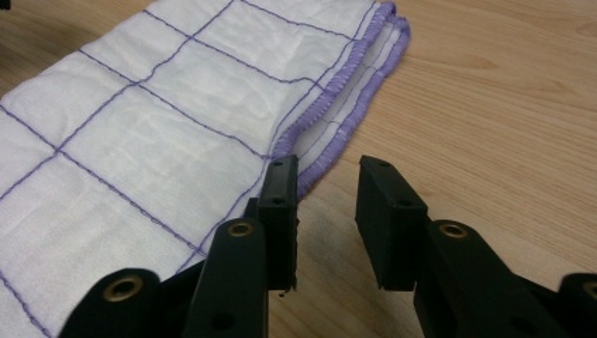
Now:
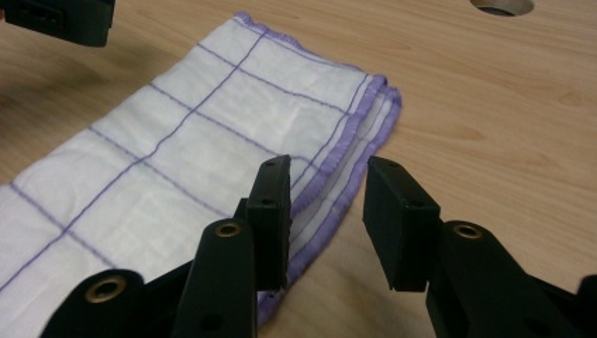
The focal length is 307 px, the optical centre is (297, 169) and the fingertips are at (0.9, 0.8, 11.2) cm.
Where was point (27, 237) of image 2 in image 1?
[17, 155]
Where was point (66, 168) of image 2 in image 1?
[56, 88]
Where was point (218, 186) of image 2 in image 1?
[219, 108]
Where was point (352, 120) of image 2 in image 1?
[359, 44]
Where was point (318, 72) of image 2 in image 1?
[323, 2]
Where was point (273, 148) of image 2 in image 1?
[276, 74]
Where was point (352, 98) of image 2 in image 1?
[359, 25]
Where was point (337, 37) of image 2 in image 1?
out of view
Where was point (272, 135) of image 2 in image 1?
[274, 62]
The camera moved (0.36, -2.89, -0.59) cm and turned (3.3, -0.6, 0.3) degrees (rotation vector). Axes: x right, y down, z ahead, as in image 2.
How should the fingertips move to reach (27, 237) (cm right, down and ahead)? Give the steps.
Match in image 1: (17, 155)
Lens distortion: small
Without the rotation = (17, 155) rotated by (-3.3, 0.6, -0.3) degrees = (23, 174)
Disparity in y = 174 − 237 = -63 px
Pixels from centre = 174 − 169 = 5 px
Depth = (focal length × move down − pixels from centre × move ahead) / disparity = (307 × (-2.89) − 5 × (-0.59)) / (-63) = (-887.23 − (-2.95)) / (-63) = -884.28 / (-63) = 14.0 cm
Right of the camera ≈ -12.5 cm
Down from the camera ≈ 3.1 cm
From the fingertips = (right, down, depth) − fingertips = (-12.5, 3.1, 14.0) − (0.9, 0.8, 11.2) = (-13.4, 2.3, 2.8) cm
Between the fingers? no
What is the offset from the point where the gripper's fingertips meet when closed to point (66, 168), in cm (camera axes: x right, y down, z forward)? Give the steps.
Match in image 1: (56, 88)
Lens distortion: small
Without the rotation = (56, 88) rotated by (-3.3, 0.6, -0.3) degrees = (64, 108)
Disparity in y = 108 − 168 = -60 px
Pixels from centre = 108 − 169 = -61 px
Depth = (focal length × move down − pixels from centre × move ahead) / disparity = (307 × (-2.89) − (-61) × (-0.59)) / (-60) = (-887.23 − 35.99) / (-60) = -923.22 / (-60) = 15.4 cm
Right of the camera = (x − centre x) × depth / focal length = (66 − 297) × 15.4 / 307 = -11.6 cm
Down from the camera = (y − centre y) × depth / focal length = (168 − 169) × 15.4 / 307 = -0.1 cm
From the fingertips = (right, down, depth) − fingertips = (-11.6, -0.1, 15.4) − (0.9, 0.8, 11.2) = (-12.5, -0.9, 4.2) cm
Between the fingers? no
